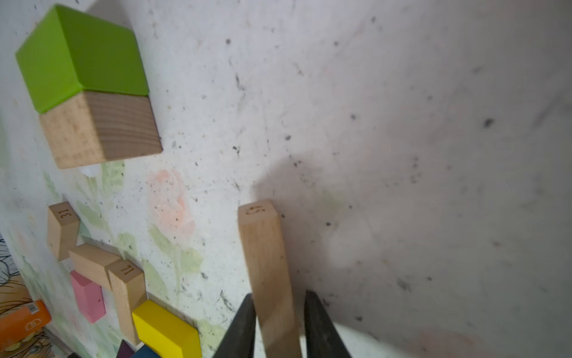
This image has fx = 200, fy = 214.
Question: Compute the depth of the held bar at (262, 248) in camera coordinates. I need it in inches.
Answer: ~2.9in

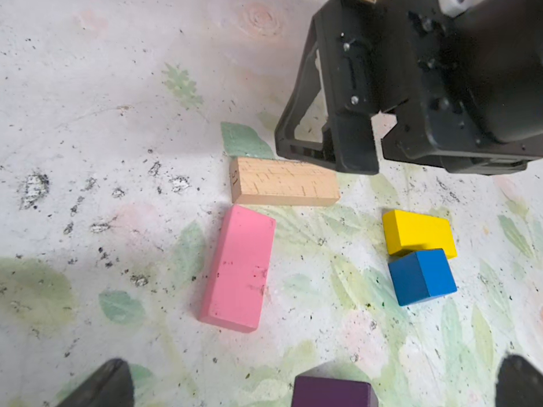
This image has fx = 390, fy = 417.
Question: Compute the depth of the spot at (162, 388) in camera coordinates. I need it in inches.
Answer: ~7.8in

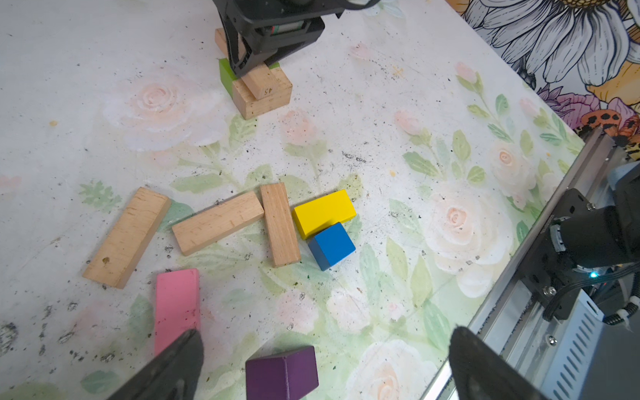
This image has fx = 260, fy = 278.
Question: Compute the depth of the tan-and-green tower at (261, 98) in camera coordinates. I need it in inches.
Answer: ~10.9in

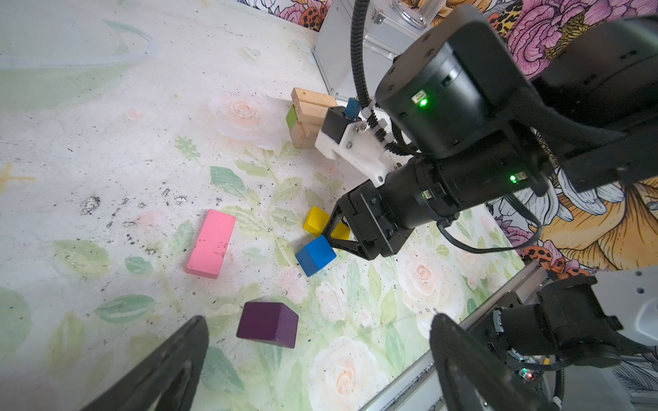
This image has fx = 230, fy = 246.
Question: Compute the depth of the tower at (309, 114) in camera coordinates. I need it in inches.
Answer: ~13.0in

